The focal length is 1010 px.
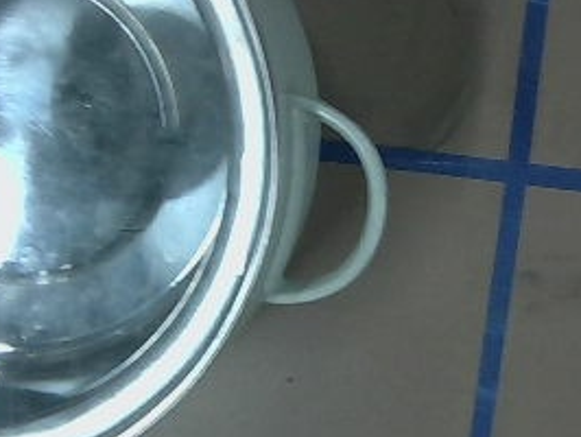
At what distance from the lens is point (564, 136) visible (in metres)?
0.445

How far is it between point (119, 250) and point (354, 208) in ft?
0.358

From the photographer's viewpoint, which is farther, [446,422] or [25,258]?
[446,422]

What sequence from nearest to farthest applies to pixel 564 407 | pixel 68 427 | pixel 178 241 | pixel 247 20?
pixel 247 20
pixel 68 427
pixel 178 241
pixel 564 407

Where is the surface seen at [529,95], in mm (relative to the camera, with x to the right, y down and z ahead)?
(107, -55, 444)

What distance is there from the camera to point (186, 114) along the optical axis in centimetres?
40.8

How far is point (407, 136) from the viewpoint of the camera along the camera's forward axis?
1.487 feet

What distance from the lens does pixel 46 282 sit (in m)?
0.419

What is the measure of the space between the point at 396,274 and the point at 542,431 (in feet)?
0.331

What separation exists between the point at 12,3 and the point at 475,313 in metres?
0.240

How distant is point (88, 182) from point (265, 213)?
110 mm

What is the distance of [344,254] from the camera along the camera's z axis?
465mm

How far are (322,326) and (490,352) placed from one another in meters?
0.079

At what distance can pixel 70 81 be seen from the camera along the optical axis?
1.383 feet

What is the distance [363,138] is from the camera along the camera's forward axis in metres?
0.343

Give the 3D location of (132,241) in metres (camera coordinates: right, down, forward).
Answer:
(-0.064, 0.009, 0.416)

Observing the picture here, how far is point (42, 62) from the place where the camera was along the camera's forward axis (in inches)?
16.42

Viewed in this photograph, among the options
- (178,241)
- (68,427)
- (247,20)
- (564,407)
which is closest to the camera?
(247,20)

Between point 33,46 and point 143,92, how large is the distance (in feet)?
0.154

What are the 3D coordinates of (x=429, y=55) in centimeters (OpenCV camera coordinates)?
(6.2, -7.3, 44.7)

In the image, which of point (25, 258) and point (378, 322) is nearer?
point (25, 258)

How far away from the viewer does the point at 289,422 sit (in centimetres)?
47.9
